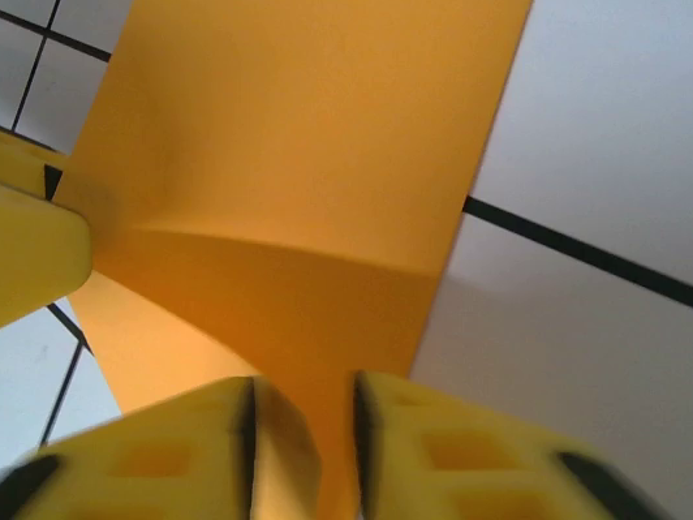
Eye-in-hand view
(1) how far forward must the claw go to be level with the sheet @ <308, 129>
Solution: About 6.6 cm, forward only.
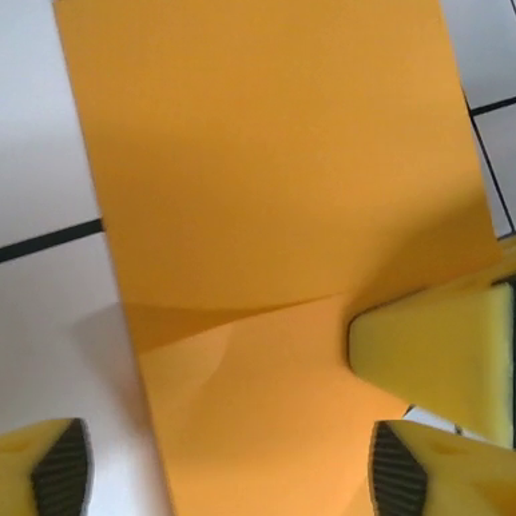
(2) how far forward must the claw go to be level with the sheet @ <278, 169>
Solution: About 6.7 cm, forward only.
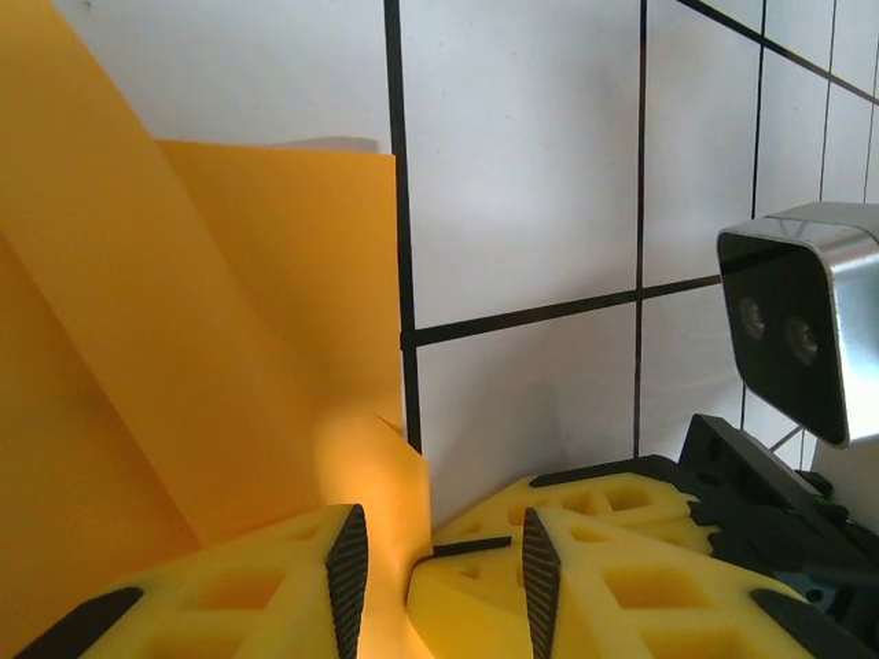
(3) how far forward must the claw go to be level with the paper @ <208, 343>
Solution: About 1.2 cm, forward only.
